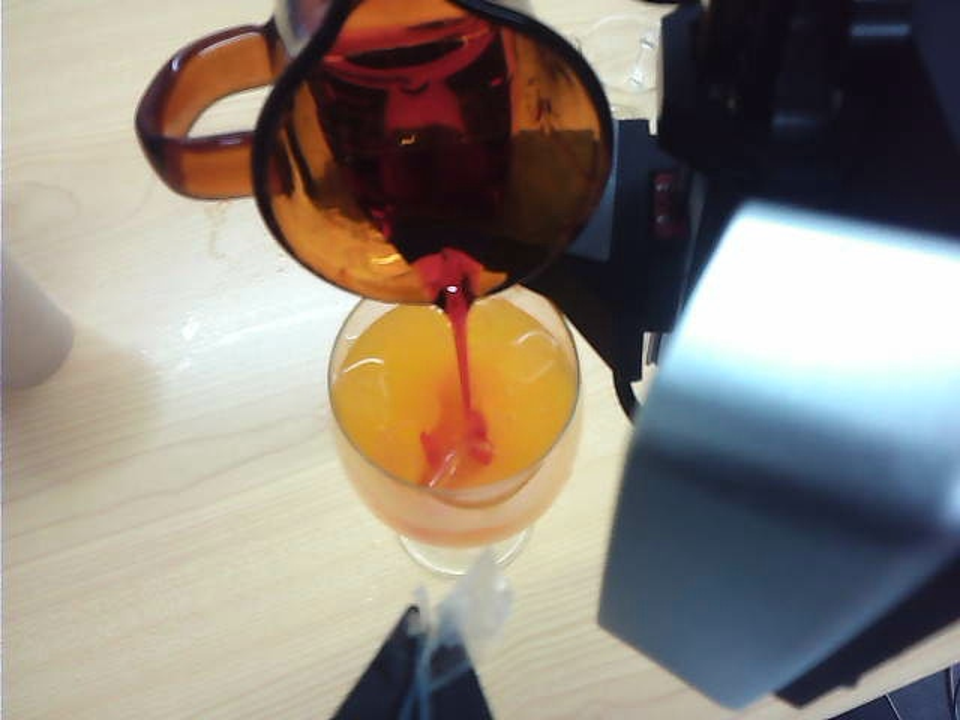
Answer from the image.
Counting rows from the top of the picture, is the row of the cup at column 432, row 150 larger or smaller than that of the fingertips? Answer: smaller
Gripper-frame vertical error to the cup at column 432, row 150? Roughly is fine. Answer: 5 centimeters up
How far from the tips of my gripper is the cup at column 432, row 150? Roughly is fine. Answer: 8 centimeters
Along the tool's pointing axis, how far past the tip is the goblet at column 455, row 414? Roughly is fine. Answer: 9 centimeters
